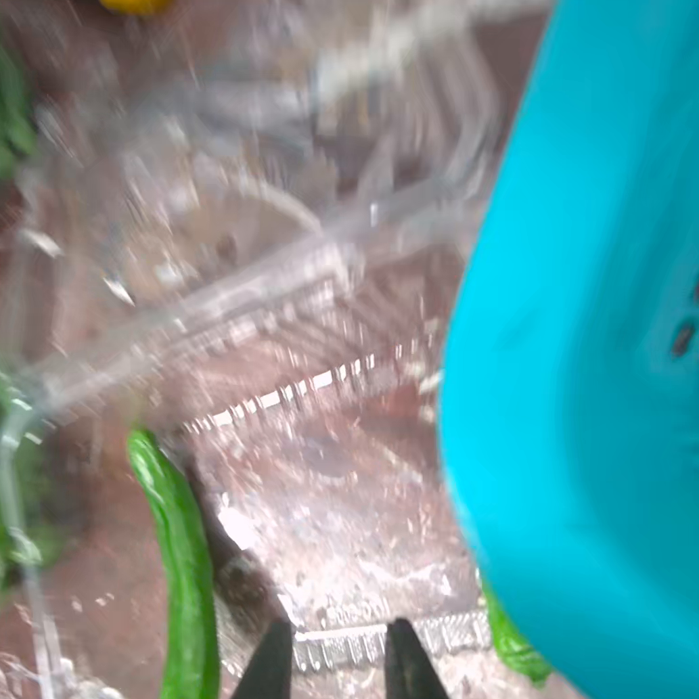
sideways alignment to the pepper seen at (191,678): Left by 5.0 centimetres.
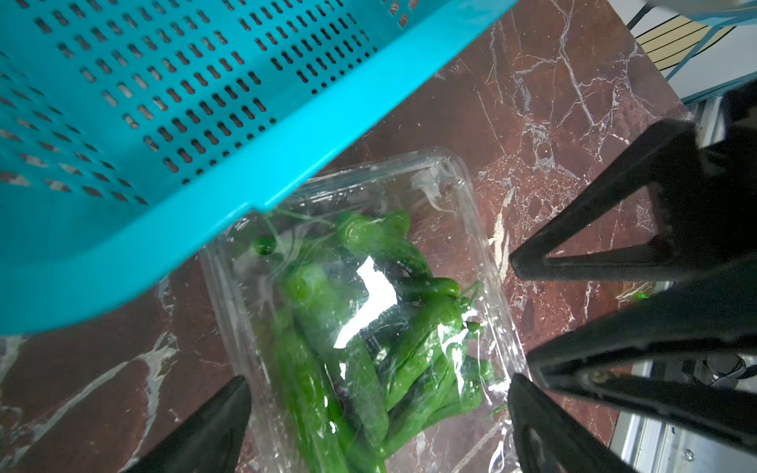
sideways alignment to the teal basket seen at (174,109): Left by 12.0 centimetres.
